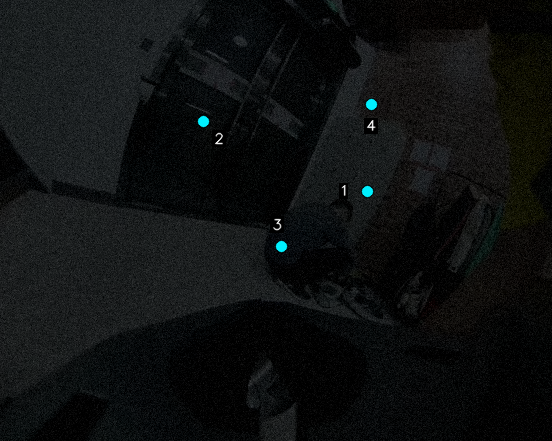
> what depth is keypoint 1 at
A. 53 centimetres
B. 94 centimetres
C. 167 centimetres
C
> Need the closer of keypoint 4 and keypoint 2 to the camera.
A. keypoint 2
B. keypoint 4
A
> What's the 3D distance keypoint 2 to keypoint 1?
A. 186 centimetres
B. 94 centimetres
A
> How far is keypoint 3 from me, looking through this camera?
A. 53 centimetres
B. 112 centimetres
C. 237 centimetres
B
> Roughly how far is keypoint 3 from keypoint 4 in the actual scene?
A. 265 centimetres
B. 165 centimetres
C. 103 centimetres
A
